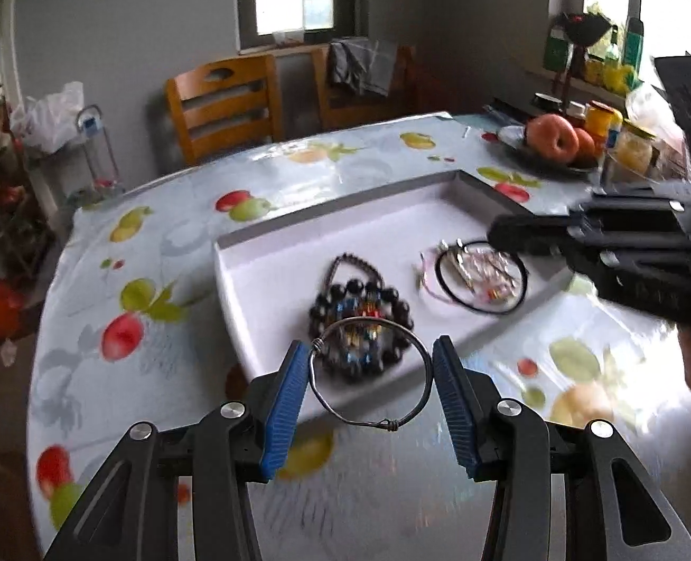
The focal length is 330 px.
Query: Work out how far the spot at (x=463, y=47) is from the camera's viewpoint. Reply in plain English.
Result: Looks like 1.057 metres.
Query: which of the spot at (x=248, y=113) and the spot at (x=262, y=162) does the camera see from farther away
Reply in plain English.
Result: the spot at (x=248, y=113)
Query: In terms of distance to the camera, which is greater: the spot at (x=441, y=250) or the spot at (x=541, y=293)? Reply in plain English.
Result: The spot at (x=441, y=250).
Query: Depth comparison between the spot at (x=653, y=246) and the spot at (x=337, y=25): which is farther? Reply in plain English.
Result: The spot at (x=337, y=25).
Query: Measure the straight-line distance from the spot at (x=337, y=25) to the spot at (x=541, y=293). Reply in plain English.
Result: approx 1.439 metres
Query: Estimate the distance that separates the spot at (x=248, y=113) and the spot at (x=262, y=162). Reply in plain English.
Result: About 0.800 metres.
